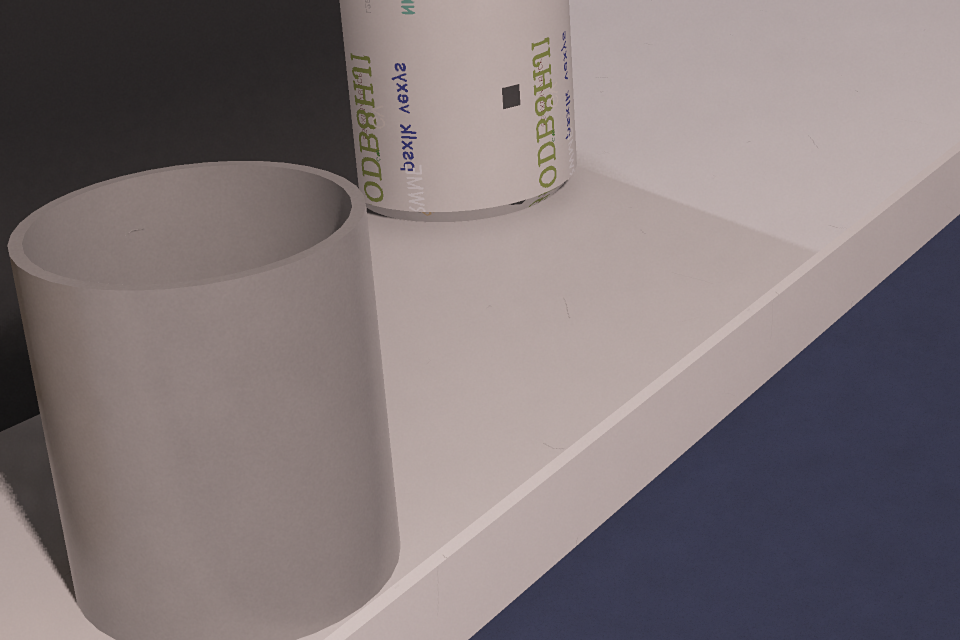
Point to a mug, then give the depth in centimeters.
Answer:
(212, 398), 34.5 centimeters

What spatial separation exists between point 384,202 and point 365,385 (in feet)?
0.764

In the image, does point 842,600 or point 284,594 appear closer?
point 284,594

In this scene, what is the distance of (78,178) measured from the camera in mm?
474

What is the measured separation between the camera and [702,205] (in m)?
0.596

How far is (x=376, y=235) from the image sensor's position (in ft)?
1.938

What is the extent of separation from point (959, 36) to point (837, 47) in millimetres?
55

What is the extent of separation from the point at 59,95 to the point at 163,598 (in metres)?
0.161

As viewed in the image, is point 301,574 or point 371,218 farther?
point 371,218

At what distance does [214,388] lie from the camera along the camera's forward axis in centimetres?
34.4

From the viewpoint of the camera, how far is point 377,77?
57.7 centimetres

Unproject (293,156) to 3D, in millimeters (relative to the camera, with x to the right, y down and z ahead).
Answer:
(-57, -50, 531)

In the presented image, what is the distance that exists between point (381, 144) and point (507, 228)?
0.052 metres

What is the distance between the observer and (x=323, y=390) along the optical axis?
358 millimetres

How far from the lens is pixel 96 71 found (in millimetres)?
470

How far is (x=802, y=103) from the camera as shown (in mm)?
692

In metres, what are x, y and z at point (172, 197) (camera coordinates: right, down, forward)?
(-0.072, -0.029, 0.403)
